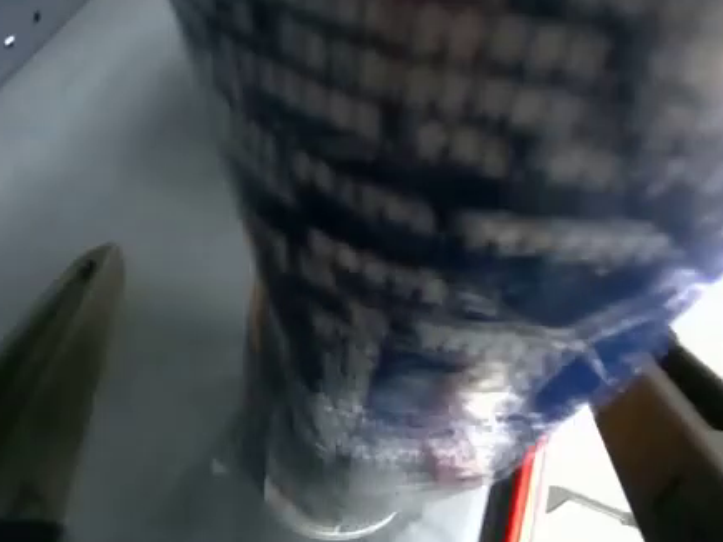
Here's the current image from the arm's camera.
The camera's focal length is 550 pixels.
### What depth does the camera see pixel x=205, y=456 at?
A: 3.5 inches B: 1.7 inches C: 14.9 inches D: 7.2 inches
D

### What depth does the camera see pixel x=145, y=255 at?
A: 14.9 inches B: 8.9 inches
B

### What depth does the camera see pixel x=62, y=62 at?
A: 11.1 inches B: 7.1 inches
A

